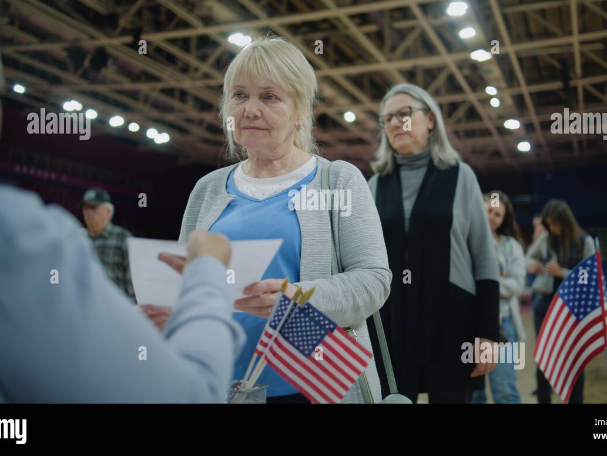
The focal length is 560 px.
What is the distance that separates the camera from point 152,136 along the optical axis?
1018 centimetres

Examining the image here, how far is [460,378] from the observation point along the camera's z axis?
2.16m

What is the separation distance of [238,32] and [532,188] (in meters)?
11.6

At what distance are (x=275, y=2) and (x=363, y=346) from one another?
7111 mm

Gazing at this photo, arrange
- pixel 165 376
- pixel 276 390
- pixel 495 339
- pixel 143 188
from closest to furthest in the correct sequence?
pixel 165 376 < pixel 276 390 < pixel 495 339 < pixel 143 188

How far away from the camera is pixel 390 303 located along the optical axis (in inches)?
87.7

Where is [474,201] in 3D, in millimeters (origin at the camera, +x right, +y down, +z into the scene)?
(671, -104, 2181)

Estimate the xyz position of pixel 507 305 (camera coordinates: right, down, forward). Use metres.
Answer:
(1.48, 0.56, 4.04)

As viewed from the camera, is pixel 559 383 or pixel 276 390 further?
pixel 559 383

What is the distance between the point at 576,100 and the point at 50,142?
9.90 metres

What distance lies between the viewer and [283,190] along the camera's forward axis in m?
1.33

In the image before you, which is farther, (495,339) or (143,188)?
(143,188)

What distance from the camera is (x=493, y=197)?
3541 millimetres

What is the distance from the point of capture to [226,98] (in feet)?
4.65

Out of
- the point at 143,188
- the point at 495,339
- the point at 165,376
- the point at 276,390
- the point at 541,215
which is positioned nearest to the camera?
the point at 165,376

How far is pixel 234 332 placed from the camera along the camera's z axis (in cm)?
75

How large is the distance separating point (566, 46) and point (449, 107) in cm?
433

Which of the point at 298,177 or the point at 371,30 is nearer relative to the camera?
the point at 298,177

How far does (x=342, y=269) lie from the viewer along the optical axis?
1326 mm

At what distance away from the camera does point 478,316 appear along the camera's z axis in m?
2.16

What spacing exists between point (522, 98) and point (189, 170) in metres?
9.93

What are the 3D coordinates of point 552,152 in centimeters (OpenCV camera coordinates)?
(645, -197, 1435)

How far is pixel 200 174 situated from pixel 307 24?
684cm
